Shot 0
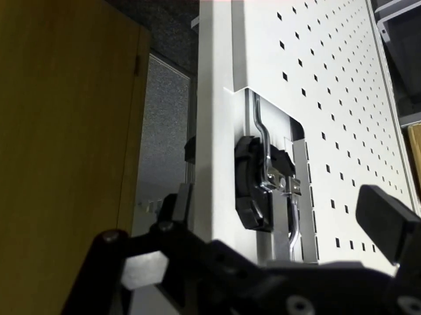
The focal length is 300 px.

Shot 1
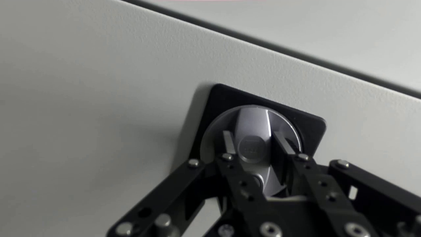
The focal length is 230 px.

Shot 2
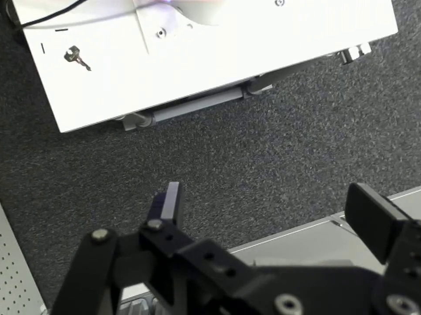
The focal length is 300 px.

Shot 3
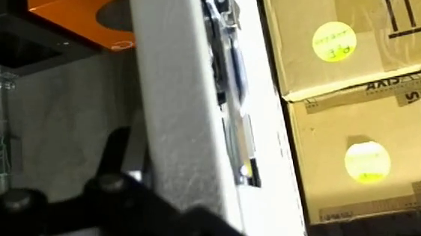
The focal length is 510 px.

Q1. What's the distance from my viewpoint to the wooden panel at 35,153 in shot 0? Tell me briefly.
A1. 93.1 cm.

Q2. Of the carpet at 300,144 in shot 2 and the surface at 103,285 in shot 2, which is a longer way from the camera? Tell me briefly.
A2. The carpet at 300,144 in shot 2 is further away.

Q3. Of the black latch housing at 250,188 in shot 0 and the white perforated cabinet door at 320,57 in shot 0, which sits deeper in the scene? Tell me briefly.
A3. The white perforated cabinet door.

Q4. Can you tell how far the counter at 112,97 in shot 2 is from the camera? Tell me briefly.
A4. Approximately 48.0 cm.

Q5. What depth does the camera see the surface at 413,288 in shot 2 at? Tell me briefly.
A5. About 7.7 cm.

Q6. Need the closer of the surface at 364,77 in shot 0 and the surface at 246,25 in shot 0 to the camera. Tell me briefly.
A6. The closer one is the surface at 246,25 in shot 0.

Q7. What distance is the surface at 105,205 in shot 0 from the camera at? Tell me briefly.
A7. The depth is 105.7 cm.

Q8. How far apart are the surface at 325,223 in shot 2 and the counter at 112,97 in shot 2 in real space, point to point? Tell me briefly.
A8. approx 113.4 cm

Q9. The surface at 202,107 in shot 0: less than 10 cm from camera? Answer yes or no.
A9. no

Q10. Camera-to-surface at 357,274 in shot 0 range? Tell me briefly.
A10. 8.7 cm.

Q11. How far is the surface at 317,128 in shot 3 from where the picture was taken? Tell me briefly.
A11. That's 81.8 cm.

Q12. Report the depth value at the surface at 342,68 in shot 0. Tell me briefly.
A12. 45.1 cm from the camera.

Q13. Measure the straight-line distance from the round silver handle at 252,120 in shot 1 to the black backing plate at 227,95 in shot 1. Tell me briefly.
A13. They're about 2.8 cm apart.

